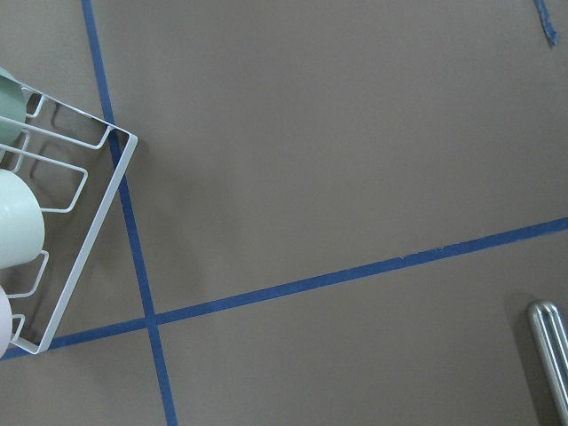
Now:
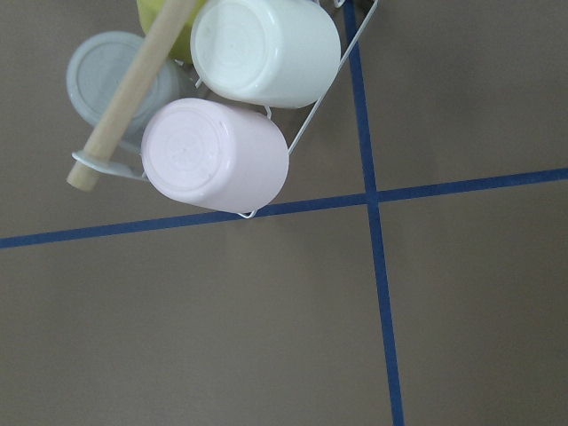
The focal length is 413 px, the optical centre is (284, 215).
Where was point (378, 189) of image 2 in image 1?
[156, 312]
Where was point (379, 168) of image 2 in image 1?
[155, 291]
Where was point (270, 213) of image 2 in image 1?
[62, 345]
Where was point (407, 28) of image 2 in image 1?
[167, 158]
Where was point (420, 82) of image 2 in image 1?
[183, 207]
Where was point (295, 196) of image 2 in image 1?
[83, 326]
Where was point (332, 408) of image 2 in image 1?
out of view
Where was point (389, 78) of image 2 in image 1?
[155, 205]
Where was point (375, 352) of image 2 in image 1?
out of view
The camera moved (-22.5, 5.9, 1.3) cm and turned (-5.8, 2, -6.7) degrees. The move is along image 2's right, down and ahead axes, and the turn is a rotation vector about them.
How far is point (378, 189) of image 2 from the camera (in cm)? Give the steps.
In image 1: (156, 312)
Lens distortion: small
Without the rotation = (156, 312) rotated by (5.8, -2, 6.7) degrees = (134, 254)
Parallax in x = 134 − 378 = -244 px
Pixels from centre = 134 − 284 = -150 px
Depth = (focal length × move right − pixels from centre × move ahead) / parallax = (413 × (-22.5) − (-150) × 1.3) / (-244) = (-9292.5 − (-195)) / (-244) = -9097.5 / (-244) = 37.3 cm
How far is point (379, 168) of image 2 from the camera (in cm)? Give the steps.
In image 1: (155, 291)
Lens distortion: small
Without the rotation = (155, 291) rotated by (5.8, -2, 6.7) degrees = (135, 233)
Parallax in x = 135 − 379 = -244 px
Pixels from centre = 135 − 284 = -149 px
Depth = (focal length × move right − pixels from centre × move ahead) / parallax = (413 × (-22.5) − (-149) × 1.3) / (-244) = (-9292.5 − (-193.7)) / (-244) = -9098.8 / (-244) = 37.3 cm
